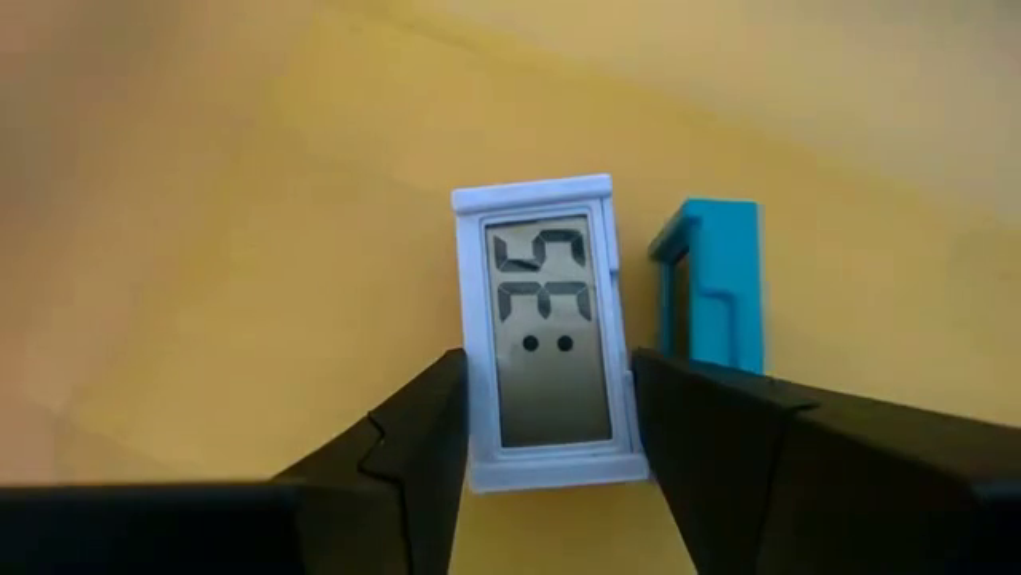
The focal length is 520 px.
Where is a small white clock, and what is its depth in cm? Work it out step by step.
Position in the image: (549, 326)
Opposite edges: (529, 183), (559, 486)
Span in pixels = √((559 − 529)² + (486 − 183)²) = 304 px
Physical span ≈ 6.2 cm
Depth = focal length × physical span ÷ span in pixels = 520 × 6.2 ÷ 304 = 10.6 cm
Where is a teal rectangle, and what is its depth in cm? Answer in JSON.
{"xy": [713, 288], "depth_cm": 10.1}
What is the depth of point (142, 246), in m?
0.146
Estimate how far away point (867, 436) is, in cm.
4.9
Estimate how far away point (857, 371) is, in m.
0.132
